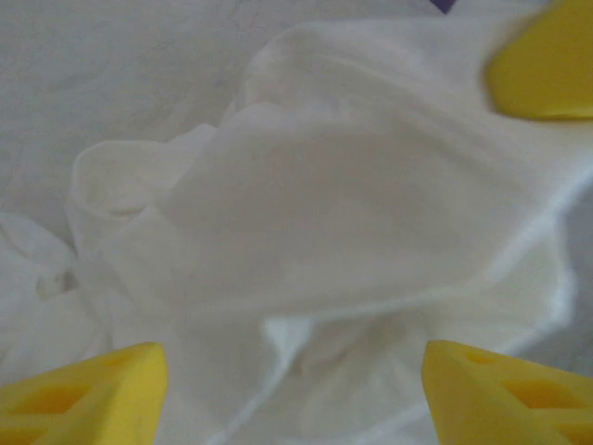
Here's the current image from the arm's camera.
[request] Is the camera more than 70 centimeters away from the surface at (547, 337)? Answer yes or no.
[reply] No.
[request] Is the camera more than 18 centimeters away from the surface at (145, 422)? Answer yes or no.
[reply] No.
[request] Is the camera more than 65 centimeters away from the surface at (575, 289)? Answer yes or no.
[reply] No.
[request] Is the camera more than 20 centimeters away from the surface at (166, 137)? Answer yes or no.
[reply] Yes.
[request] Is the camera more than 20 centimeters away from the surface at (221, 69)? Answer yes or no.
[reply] Yes.
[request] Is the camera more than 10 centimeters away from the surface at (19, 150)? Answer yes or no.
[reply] Yes.
